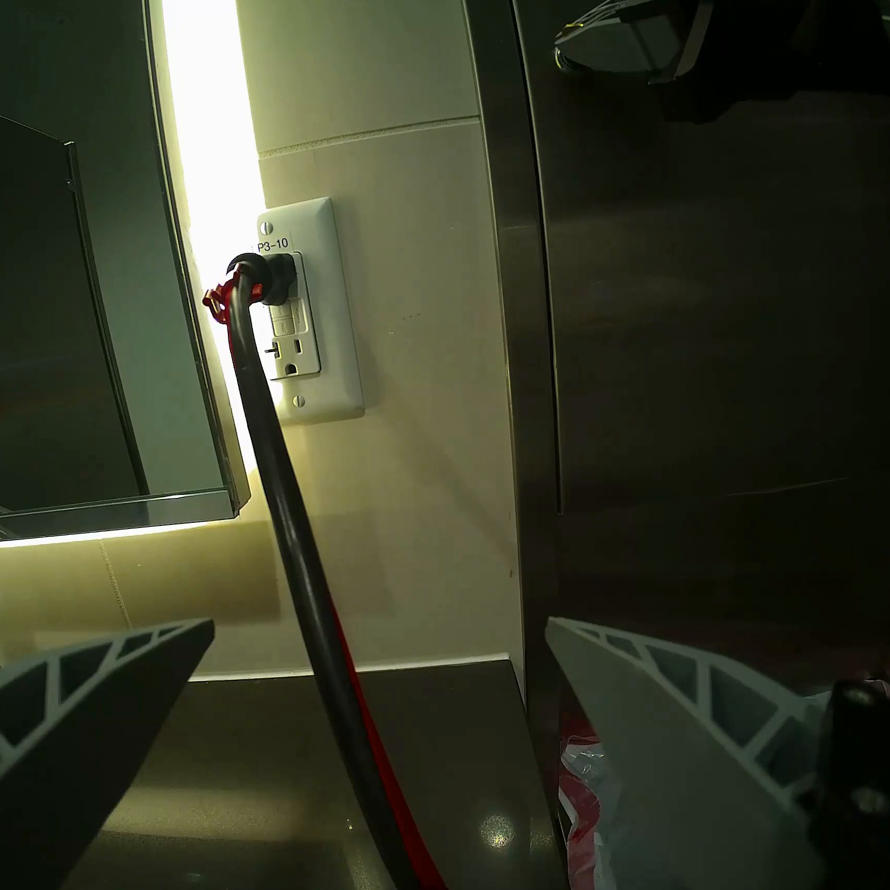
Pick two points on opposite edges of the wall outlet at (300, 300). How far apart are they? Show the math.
Actual span ≈ 12.1 cm
Edge pixels: (286, 206), (319, 421)
Span in the image = √((319 - 286)² + (421 - 206)²) = 218 px
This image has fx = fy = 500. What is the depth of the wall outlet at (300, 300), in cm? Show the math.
Distance = focal length × actual span / span in the image = 500 × 12.1 / 218 = 27.8 cm
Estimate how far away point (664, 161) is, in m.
0.242
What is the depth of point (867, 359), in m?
0.267
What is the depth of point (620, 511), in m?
0.309
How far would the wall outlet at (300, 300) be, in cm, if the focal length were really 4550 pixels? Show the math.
Distance = focal length × actual span / span in the image = 4550 × 12.1 / 218 = 252.5 cm
